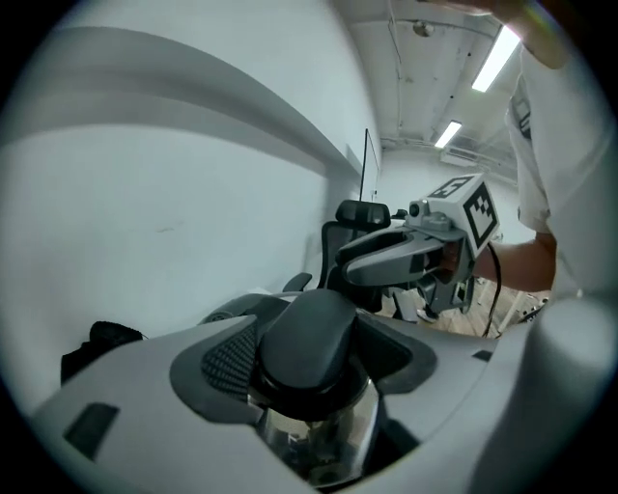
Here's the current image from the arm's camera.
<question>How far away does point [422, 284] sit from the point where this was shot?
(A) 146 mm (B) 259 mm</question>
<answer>A</answer>
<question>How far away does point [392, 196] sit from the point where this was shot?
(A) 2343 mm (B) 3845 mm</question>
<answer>B</answer>
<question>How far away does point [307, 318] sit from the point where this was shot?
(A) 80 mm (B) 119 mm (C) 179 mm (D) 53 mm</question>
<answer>A</answer>
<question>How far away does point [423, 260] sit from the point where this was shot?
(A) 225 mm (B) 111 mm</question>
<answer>B</answer>
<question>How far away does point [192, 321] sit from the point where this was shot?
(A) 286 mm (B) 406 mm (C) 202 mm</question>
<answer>B</answer>
